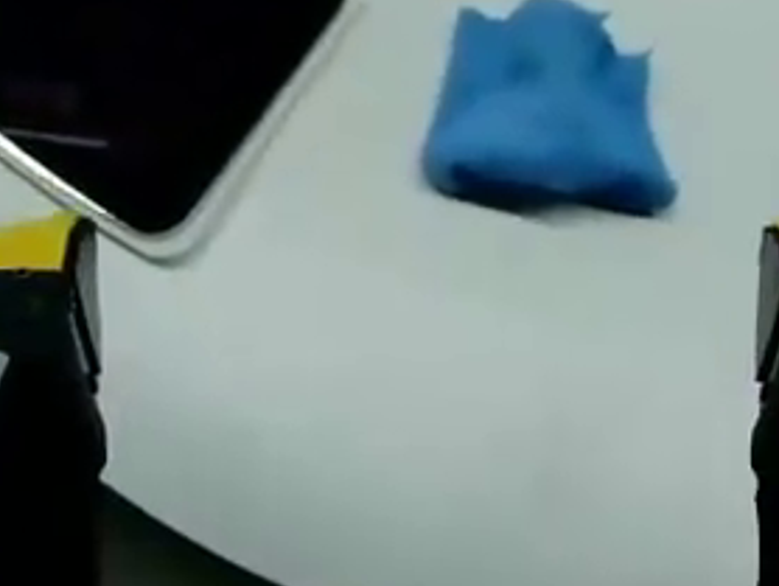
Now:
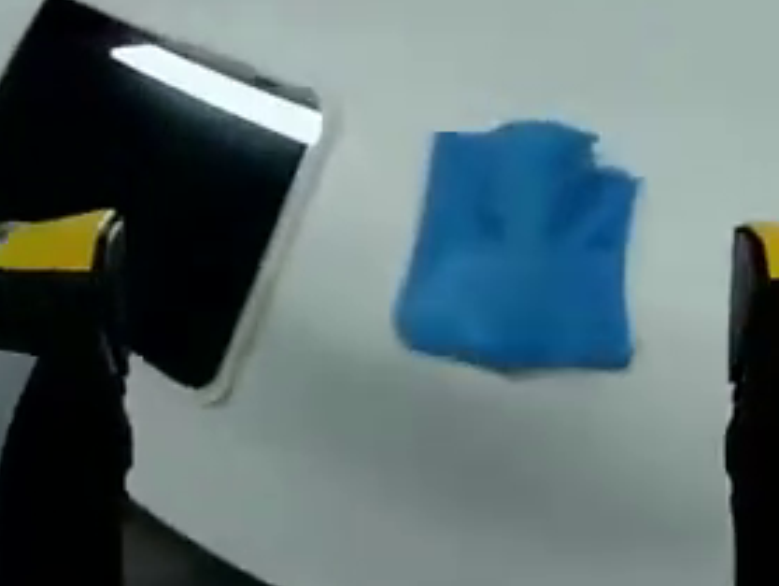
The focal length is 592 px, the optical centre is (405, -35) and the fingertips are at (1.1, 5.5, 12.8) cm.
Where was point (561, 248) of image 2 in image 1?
[594, 93]
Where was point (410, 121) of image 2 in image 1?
[430, 13]
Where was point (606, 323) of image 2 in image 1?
[645, 160]
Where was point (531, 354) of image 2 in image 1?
[579, 172]
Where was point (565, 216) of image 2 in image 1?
[596, 65]
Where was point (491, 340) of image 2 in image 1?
[538, 155]
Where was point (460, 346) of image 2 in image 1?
[494, 180]
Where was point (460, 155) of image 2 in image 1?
[485, 23]
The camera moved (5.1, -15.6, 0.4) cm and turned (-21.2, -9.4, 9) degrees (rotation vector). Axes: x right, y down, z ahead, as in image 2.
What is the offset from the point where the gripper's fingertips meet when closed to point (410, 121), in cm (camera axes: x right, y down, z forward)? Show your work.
Same point in image 1: (430, 13)
Lens distortion: small
With the camera's turn undone = (430, 13) rotated by (21.2, 9.4, -9) degrees = (522, -225)
Shift in y = -225 - 121 = -346 px
Pixels from centre = -225 - (-35) = -190 px
Depth = (focal length × move down - pixels from centre × move ahead) / shift = (592 × (-15.6) - (-190) × 0.4) / (-346) = (-9235.2 - (-76)) / (-346) = -9159.2 / (-346) = 26.5 cm
Right of the camera ≈ 0.2 cm
Down from the camera ≈ 7.2 cm
Offset = (right, down, depth) - fingertips = (0.2, 7.2, 26.5) - (1.1, 5.5, 12.8) = (-0.9, 1.7, 13.7) cm
Would the fingertips close on that exact spot? no
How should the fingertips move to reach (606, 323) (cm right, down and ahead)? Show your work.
Same point in image 1: (645, 160)
Lens distortion: too large to triangulate
Depth by eye ≈ 18.5 cm
Right of the camera ≈ 7.6 cm
Down from the camera ≈ 13.6 cm
Offset = (right, down, depth) - fingertips = (7.6, 13.6, 18.5) - (1.1, 5.5, 12.8) = (6.5, 8.1, 5.7) cm
Would the fingertips close on that exact spot? no
